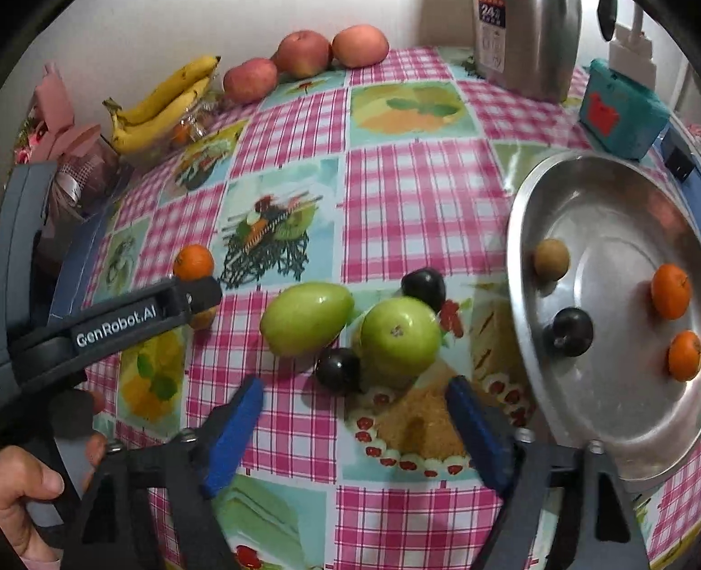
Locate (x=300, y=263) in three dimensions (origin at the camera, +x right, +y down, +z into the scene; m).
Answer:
(-0.034, -0.015, 0.188)

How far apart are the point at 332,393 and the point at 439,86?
0.307 meters

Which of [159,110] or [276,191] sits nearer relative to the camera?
[276,191]

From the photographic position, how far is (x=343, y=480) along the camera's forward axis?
12.9cm

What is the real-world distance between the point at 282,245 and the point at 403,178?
0.333 feet

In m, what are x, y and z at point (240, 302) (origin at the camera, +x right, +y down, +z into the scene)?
(-0.080, 0.012, 0.190)

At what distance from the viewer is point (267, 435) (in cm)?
14.9

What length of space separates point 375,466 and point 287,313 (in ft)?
0.318

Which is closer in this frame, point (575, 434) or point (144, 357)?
point (575, 434)

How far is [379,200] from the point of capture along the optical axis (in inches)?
7.49

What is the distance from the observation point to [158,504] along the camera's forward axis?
13.7 centimetres

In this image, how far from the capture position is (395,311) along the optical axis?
11.2 cm

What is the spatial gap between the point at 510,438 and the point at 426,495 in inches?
3.40

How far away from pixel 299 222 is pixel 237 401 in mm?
144

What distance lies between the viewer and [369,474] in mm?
128

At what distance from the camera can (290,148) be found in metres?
0.238

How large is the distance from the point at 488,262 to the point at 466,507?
14.6 cm

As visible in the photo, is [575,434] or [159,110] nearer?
[575,434]

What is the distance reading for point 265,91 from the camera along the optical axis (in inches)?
11.73

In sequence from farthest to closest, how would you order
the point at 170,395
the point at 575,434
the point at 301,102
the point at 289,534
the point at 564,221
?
the point at 301,102 > the point at 170,395 > the point at 564,221 > the point at 289,534 > the point at 575,434

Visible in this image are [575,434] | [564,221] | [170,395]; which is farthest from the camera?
[170,395]

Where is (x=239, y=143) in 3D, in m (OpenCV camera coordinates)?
(-0.125, -0.162, 0.268)

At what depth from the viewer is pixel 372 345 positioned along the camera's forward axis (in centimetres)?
11.3
